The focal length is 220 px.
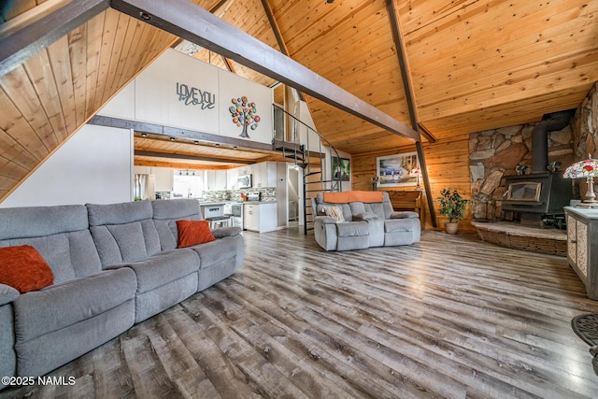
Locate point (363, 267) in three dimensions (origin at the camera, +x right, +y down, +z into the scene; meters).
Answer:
(0.90, 0.96, 3.11)

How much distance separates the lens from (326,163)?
274 inches

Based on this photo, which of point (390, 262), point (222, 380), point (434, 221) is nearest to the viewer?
point (222, 380)

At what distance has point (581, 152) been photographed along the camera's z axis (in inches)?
137

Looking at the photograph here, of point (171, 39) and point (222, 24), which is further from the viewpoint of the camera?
point (171, 39)

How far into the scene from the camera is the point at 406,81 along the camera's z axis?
4.09 metres

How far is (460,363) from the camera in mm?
1354

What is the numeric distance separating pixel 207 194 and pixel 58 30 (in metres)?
6.87

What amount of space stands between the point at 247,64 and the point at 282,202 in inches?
196

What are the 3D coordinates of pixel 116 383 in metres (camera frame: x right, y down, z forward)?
(-1.02, 1.03, 1.24)

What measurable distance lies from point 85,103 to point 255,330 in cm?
286

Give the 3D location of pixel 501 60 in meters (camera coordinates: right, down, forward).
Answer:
(3.03, -2.09, 3.33)

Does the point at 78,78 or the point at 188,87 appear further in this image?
the point at 188,87

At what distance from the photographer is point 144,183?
548cm

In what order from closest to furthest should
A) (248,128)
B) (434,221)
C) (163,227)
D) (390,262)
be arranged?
(163,227)
(390,262)
(248,128)
(434,221)

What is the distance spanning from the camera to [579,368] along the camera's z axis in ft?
4.25

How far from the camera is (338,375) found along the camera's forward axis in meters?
1.27

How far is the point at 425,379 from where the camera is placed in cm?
123

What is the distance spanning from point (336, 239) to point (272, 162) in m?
3.43

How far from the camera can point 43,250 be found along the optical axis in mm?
1803

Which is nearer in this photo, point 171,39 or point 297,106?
point 171,39

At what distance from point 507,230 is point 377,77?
146 inches

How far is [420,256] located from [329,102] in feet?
9.16
